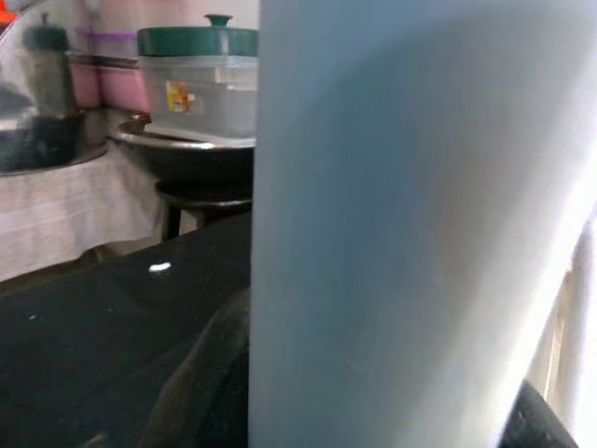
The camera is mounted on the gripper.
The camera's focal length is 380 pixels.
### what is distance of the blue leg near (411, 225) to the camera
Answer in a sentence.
The distance from the camera to the blue leg near (411, 225) comes out to 5.4 centimetres.

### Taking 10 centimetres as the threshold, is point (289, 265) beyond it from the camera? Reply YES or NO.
NO

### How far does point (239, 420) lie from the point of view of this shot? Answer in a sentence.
Point (239, 420) lies at roughly 6.3 centimetres from the camera.

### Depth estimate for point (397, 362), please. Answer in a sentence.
Point (397, 362) is at a depth of 6.0 centimetres.

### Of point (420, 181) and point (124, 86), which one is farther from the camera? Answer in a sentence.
In terms of distance to the camera, between point (124, 86) and point (420, 181) the larger belongs to point (124, 86).

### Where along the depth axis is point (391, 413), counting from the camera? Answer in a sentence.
The range from the camera to point (391, 413) is 6.2 centimetres.

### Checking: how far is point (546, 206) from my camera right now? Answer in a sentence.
Point (546, 206) appears at a camera distance of 5.4 centimetres.

